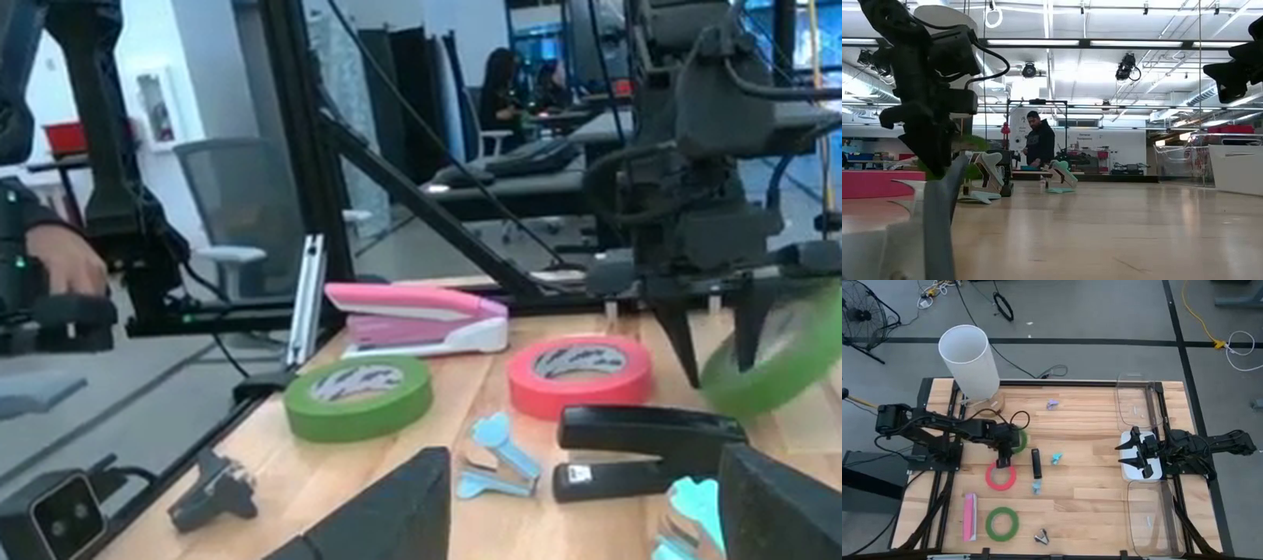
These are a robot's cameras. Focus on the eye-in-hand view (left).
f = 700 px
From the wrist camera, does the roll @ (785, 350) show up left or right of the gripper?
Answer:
From what I can see, right.
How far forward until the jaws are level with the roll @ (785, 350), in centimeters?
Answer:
It's 33.7 centimeters.
